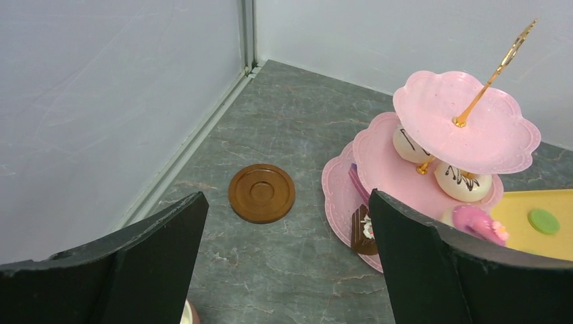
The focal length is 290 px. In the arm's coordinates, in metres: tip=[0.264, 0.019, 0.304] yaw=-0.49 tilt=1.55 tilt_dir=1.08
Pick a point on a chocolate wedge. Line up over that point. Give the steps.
Chocolate wedge: pixel (363, 244)
Going straight down, the gripper lands at: (271, 316)
Offset right in the image: about 0.124 m
Offset up in the image: about 0.084 m
Image right, in the arm's axes = (cos(yaw), sin(yaw)) = (cos(-0.49), sin(-0.49)) = (0.882, -0.471)
Image up, in the arm's axes = (-sin(yaw), cos(yaw)) = (0.471, 0.882)
Move = offset right * image right + offset up * image up = 0.124 * (0.882, -0.471) + 0.084 * (0.471, 0.882) = (0.149, 0.016) m
New position = tip + move = (0.264, 0.019) + (0.149, 0.016) = (0.413, 0.035) m
Length of the move = sqrt(0.149^2 + 0.016^2) = 0.150 m
Lined up before the move (within 0.02 m)? 0.150 >= 0.02, so no
